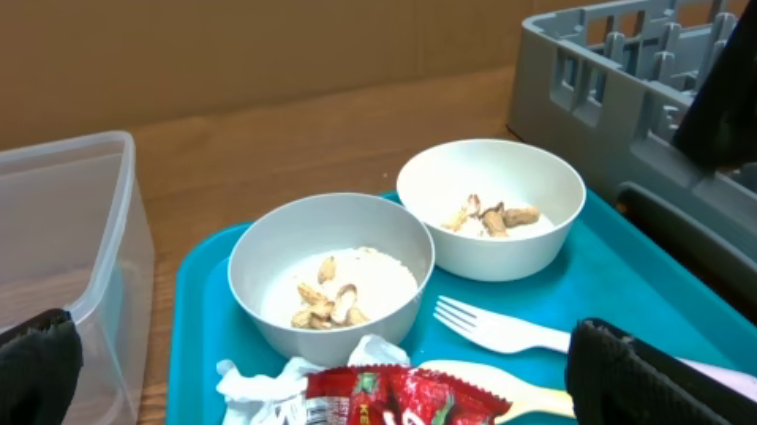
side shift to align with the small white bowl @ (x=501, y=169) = 13.7cm to the right
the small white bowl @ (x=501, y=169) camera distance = 40.0cm
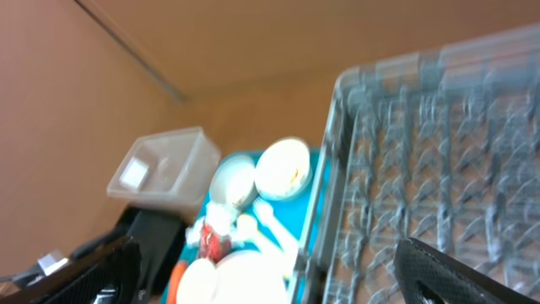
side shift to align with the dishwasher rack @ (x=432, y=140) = 26.0cm to the right
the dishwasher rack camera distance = 43.2cm
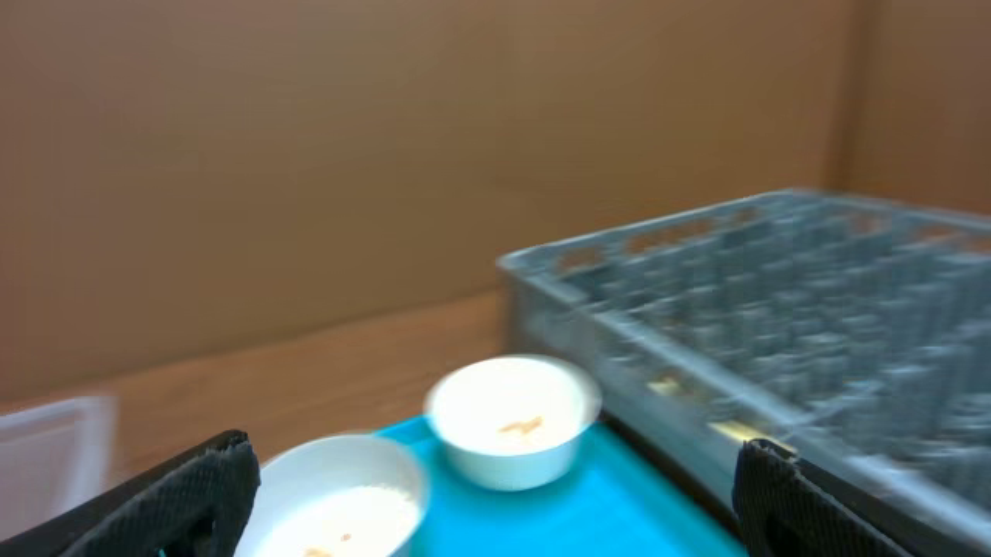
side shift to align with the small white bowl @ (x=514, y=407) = 1.6cm to the right
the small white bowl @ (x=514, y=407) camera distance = 43.2cm
